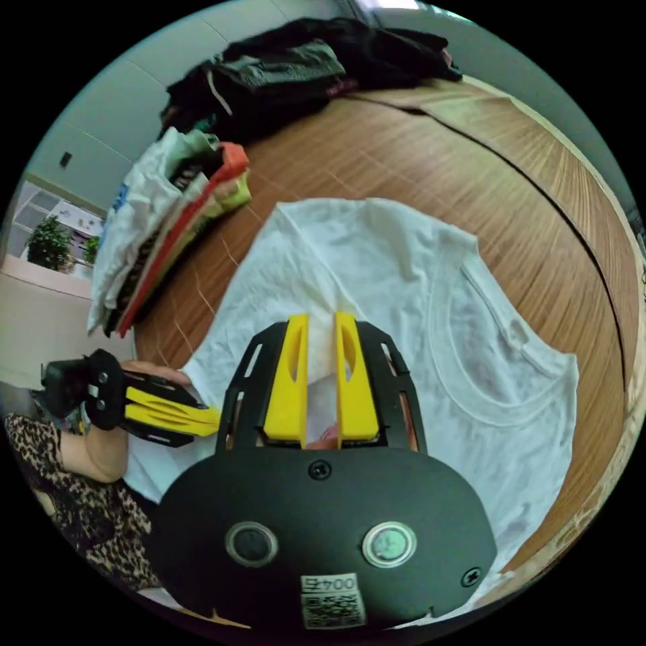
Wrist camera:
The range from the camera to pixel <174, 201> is 15.5 centimetres.
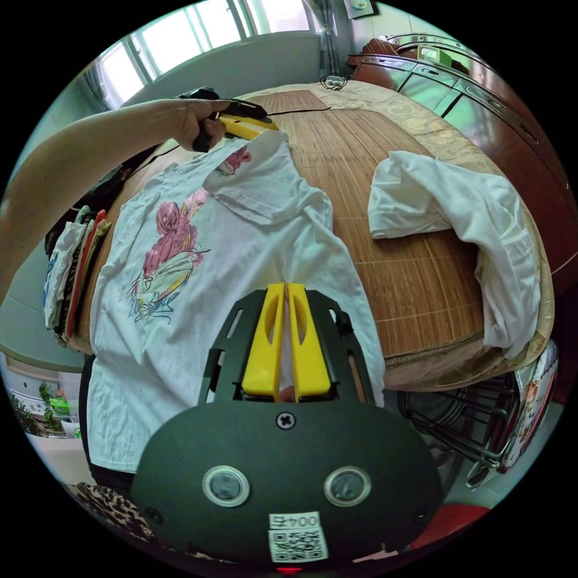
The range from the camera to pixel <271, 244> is 19.9 centimetres.
